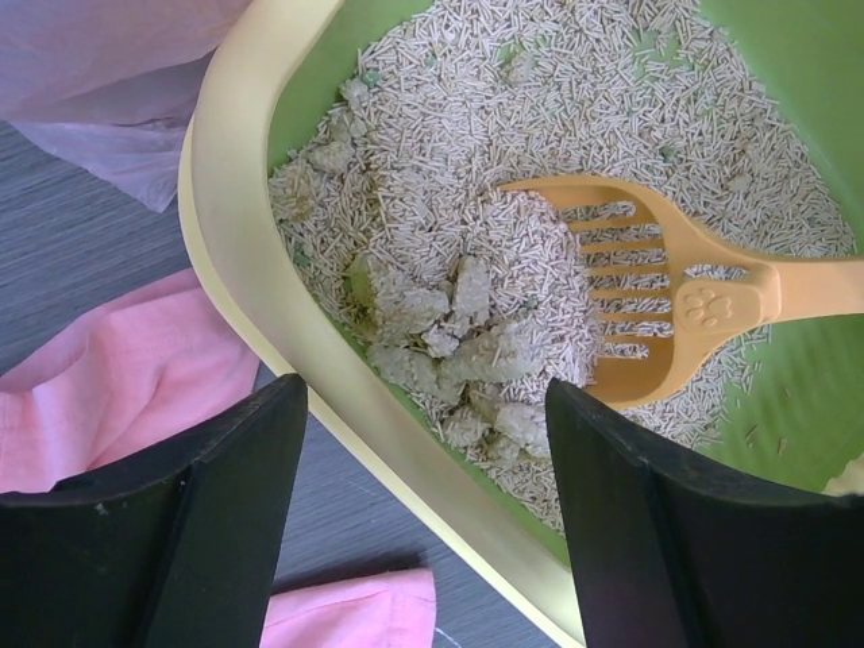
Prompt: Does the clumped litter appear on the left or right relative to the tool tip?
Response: I'd say right.

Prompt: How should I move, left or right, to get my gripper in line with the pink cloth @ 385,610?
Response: left

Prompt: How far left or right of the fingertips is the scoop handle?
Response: 0.128 meters to the right, more or less.

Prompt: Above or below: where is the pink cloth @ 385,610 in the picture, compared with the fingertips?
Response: In the picture, the pink cloth @ 385,610 is below the fingertips.

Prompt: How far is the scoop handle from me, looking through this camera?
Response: 0.171 meters.

